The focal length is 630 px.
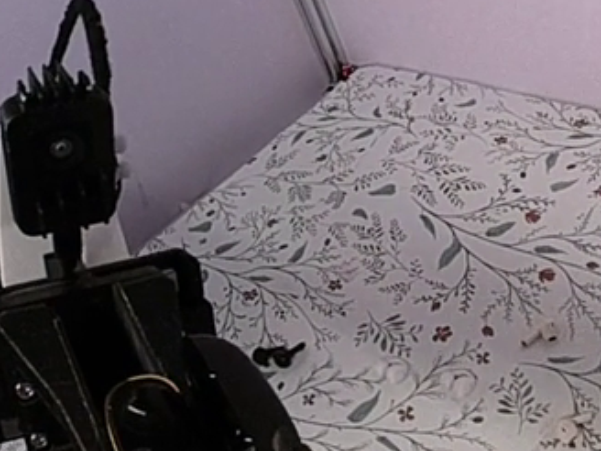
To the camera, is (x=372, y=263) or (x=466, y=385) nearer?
(x=466, y=385)

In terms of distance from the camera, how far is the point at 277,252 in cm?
67.4

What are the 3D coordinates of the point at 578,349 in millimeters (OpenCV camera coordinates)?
(219, 100, 458)

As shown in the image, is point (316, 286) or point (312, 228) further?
point (312, 228)

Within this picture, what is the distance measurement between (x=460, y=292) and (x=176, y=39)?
19.24 inches

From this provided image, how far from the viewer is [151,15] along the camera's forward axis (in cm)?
74.6

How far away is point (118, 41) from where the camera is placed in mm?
729

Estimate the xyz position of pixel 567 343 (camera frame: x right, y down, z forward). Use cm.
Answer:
(21.3, 9.7, 46.7)

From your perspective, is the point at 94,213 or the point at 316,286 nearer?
the point at 94,213

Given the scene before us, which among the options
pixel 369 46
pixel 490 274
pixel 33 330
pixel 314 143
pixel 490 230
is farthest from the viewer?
pixel 369 46

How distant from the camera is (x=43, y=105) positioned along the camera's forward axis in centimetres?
17.3

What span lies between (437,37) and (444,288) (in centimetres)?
36.5

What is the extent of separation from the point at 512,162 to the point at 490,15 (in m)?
0.177

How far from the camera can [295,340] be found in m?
0.573

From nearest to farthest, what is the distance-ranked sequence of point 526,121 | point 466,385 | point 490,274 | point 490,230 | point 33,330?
1. point 33,330
2. point 466,385
3. point 490,274
4. point 490,230
5. point 526,121

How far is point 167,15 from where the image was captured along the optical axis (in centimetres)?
76.0

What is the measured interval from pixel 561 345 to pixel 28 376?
41.4 cm

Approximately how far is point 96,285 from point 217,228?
0.534 metres

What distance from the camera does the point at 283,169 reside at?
783 millimetres

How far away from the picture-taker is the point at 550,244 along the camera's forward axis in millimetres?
544

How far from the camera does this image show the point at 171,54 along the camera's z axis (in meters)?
0.783

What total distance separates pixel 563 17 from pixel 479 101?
0.164 meters

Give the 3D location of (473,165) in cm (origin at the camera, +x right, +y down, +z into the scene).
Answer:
(18.8, -6.1, 65.9)
